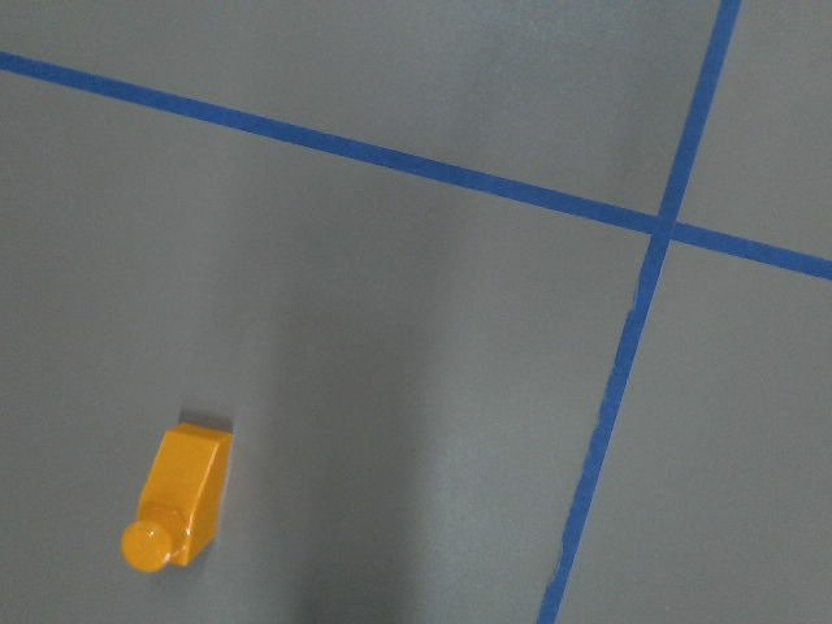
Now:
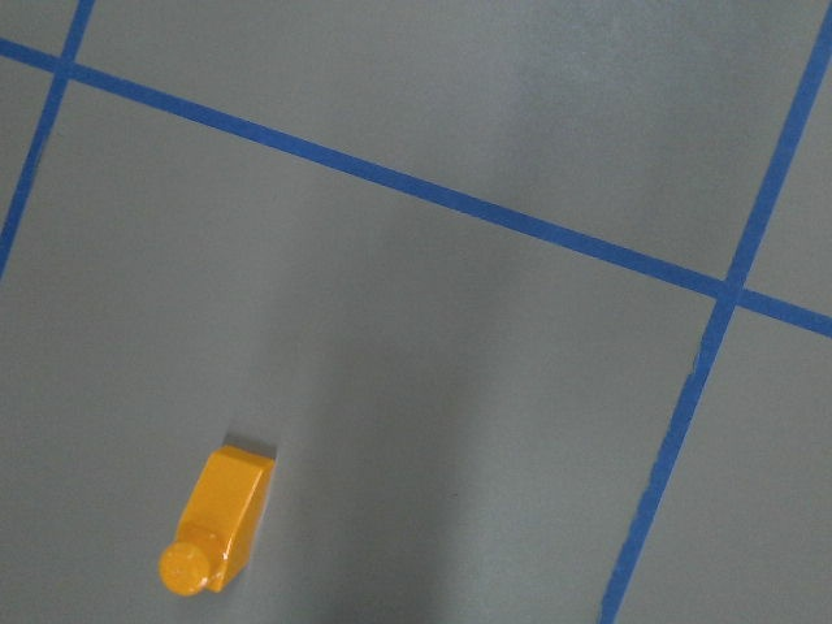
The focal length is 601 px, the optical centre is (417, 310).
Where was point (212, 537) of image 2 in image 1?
[174, 514]
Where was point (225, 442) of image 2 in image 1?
[181, 420]
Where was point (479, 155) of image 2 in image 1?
[406, 109]
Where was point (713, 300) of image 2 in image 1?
[648, 237]
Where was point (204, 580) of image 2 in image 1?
[168, 556]
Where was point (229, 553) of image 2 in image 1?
[192, 528]
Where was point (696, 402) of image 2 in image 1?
[638, 338]
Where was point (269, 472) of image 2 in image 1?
[228, 444]
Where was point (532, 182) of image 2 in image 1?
[462, 133]
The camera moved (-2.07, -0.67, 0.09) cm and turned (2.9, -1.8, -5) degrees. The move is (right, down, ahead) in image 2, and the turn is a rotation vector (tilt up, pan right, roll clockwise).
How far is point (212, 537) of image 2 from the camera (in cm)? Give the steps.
Match in image 1: (174, 514)
Lens distortion: small
Corrected for the turn = (174, 514) rotated by (-2.9, 1.8, 5) degrees = (173, 524)
Parallax in x = 173 − 212 = -39 px
Pixels from centre = 173 − 417 = -244 px
Depth = (focal length × move right − pixels from centre × move ahead) ÷ parallax = (601 × (-2.07) − (-244) × 0.09) ÷ (-39) = (-1244.07 − (-21.96)) ÷ (-39) = -1222.11 ÷ (-39) = 31.3 cm
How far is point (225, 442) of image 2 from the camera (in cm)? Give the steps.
Match in image 1: (181, 420)
Lens distortion: small
Corrected for the turn = (181, 420) rotated by (-2.9, 1.8, 5) degrees = (190, 430)
Parallax in x = 190 − 225 = -35 px
Pixels from centre = 190 − 417 = -227 px
Depth = (focal length × move right − pixels from centre × move ahead) ÷ parallax = (601 × (-2.07) − (-227) × 0.09) ÷ (-35) = (-1244.07 − (-20.43)) ÷ (-35) = -1223.64 ÷ (-35) = 35.0 cm
